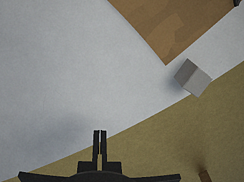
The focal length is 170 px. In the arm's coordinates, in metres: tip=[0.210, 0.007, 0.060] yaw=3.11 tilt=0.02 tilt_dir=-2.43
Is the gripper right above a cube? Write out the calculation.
Cube: pixel (192, 78)
Spot straight below the gripper: (99, 104)
Offset right in the picture ≈ 0.094 m
Offset up in the picture ≈ 0.052 m
Picture right, in the arm's axes = (cos(yaw), sin(yaw)) = (cos(3.11), sin(3.11)) = (-1.000, 0.032)
Picture up, in the arm's axes = (-sin(yaw), cos(yaw)) = (-0.032, -1.000)
Move = offset right · picture right + offset up · picture up = 0.094 · (-1.000, 0.032) + 0.052 · (-0.032, -1.000) = (-0.096, -0.049) m
Target = tip + move = (0.210, 0.007) + (-0.096, -0.049) = (0.114, -0.042) m
Distance to move = √((-0.096)² + (-0.049)²) = 0.108 m
Lined up (within 0.02 m)? 0.108 ≥ 0.02, so no
